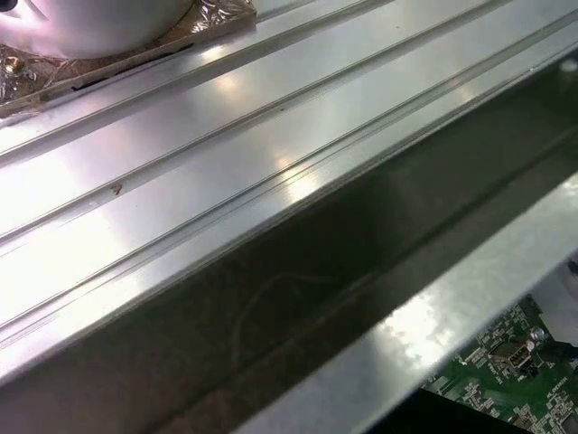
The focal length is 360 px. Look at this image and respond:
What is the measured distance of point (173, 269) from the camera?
193mm

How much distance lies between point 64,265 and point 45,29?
0.394ft

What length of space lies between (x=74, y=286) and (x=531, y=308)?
25.4cm

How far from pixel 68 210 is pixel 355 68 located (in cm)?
19.7

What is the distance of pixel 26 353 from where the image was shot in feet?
0.564

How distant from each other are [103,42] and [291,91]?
10.9 cm

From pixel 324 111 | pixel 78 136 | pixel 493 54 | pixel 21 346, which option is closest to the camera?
pixel 21 346

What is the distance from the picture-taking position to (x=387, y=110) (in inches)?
9.37

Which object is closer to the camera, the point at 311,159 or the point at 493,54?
the point at 311,159

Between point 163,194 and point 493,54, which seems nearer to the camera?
point 163,194

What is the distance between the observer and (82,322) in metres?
0.179

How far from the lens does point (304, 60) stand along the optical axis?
0.767ft

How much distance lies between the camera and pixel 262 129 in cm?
21.9

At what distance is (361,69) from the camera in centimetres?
24.3

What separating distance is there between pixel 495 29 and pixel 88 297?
335mm

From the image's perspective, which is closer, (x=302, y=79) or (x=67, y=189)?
(x=67, y=189)

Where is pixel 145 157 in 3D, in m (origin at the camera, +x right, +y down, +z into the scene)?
(-0.081, -0.036, 0.201)

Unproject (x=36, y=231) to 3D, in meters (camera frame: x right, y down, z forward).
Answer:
(-0.131, 0.005, 0.183)

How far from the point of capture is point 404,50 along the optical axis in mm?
254

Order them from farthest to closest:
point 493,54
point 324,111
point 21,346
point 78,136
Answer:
point 493,54
point 324,111
point 78,136
point 21,346

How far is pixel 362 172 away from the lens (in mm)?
227

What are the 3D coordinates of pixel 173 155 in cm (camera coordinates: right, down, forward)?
(-6.6, -3.8, 20.5)

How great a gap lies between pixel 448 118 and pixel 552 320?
0.148m
